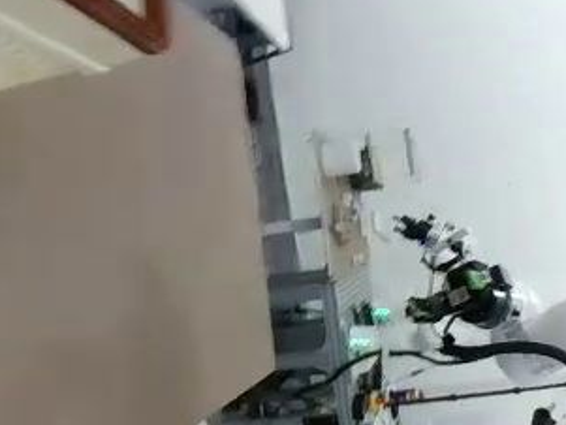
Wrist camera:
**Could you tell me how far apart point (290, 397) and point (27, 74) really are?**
The distance is about 244.3 cm.

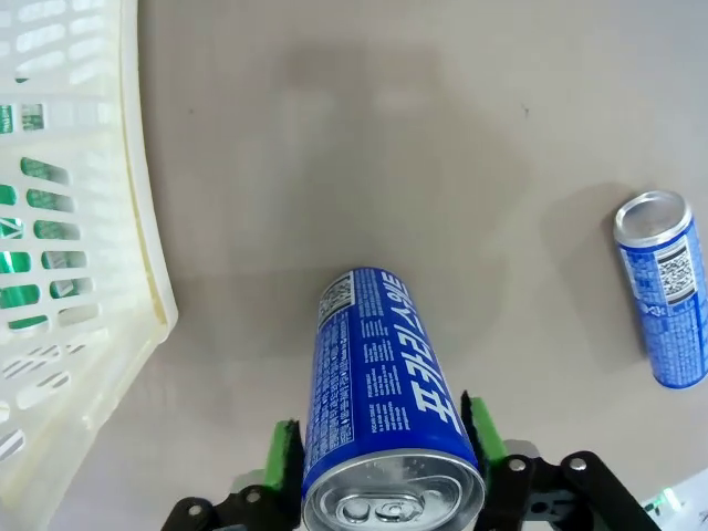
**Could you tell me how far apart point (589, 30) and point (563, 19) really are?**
The distance is about 2.0 cm.

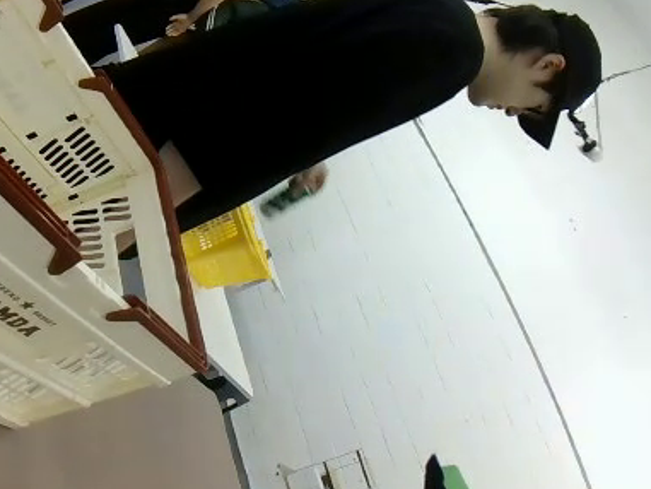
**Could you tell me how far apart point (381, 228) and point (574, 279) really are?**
The distance is about 136.8 cm.

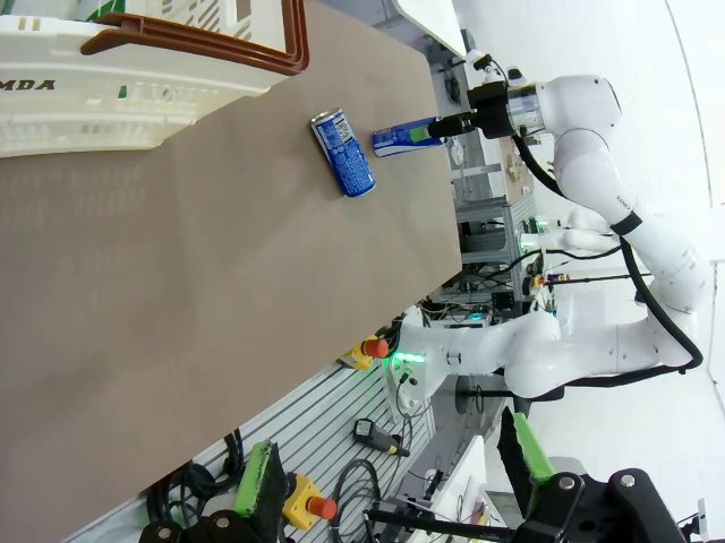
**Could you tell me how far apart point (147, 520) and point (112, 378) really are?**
The distance is about 23.6 cm.

